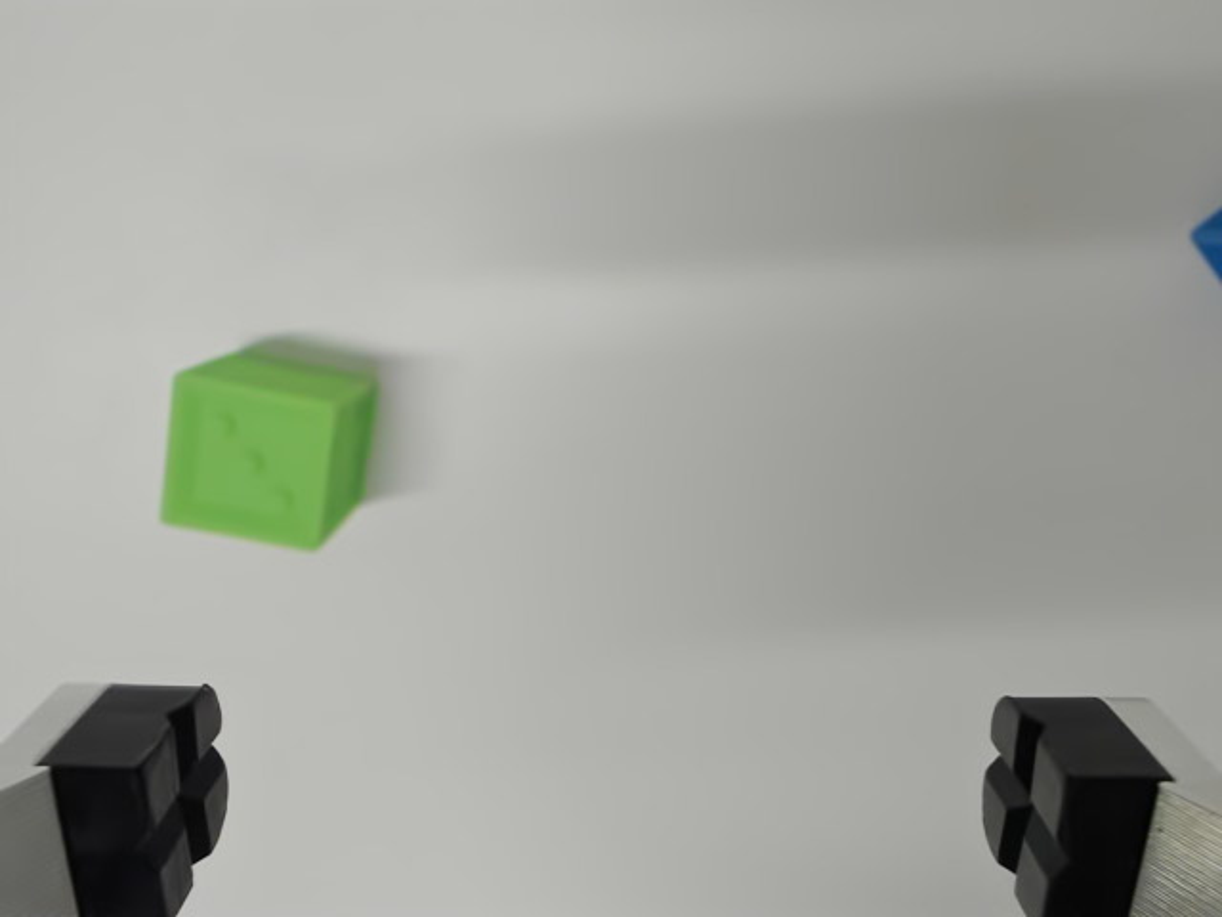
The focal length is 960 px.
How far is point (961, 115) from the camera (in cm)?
35.3
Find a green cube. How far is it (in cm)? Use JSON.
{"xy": [270, 430], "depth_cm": 33.2}
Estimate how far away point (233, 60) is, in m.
0.353
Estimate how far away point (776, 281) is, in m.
0.368
